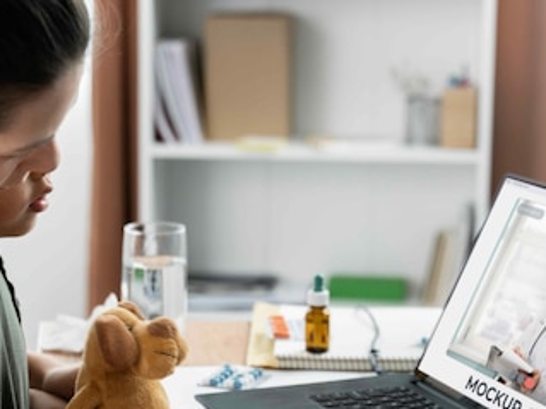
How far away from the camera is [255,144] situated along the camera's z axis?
3.27 m

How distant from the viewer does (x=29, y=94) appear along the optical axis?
1122 mm

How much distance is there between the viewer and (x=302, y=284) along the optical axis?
11.5ft

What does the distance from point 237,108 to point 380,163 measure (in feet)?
1.33

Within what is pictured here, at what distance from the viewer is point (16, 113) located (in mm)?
1126

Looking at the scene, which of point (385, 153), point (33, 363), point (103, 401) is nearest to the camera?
point (103, 401)

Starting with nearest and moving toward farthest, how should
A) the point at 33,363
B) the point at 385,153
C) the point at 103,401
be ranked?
the point at 103,401, the point at 33,363, the point at 385,153

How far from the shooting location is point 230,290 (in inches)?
135

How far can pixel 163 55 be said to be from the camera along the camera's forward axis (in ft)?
10.8

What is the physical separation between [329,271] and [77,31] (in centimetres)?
242

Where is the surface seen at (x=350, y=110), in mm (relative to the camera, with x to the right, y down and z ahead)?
(187, -229, 3467)

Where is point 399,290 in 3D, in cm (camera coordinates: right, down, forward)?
(30, 20, 340)

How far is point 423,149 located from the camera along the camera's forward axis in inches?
129

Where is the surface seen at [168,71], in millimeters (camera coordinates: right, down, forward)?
(-242, -309, 3287)

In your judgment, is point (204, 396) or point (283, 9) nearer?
point (204, 396)

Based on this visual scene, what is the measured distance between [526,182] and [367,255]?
1.92 meters

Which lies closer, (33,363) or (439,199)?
(33,363)

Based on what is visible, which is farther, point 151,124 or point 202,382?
point 151,124

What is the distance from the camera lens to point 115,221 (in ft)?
10.9

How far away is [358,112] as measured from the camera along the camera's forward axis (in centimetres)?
347

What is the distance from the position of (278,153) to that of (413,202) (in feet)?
1.42

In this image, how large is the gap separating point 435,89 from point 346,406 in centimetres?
195

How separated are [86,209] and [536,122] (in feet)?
3.57
